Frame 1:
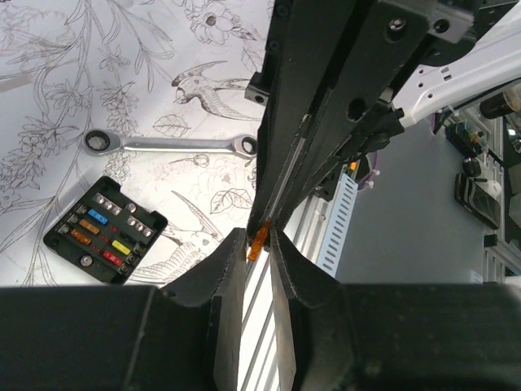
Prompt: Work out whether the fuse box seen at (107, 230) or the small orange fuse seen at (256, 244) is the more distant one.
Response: The fuse box.

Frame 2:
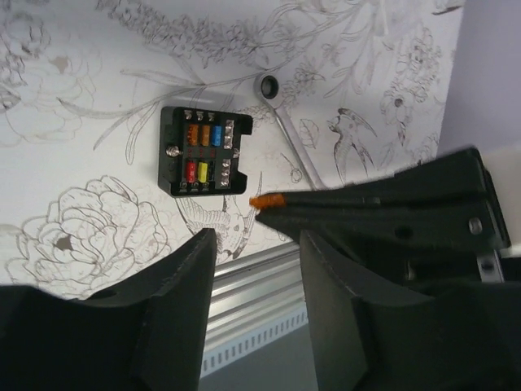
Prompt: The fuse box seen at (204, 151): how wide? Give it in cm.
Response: 8.4 cm.

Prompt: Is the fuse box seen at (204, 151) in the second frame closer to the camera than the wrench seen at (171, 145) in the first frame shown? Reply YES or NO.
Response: YES.

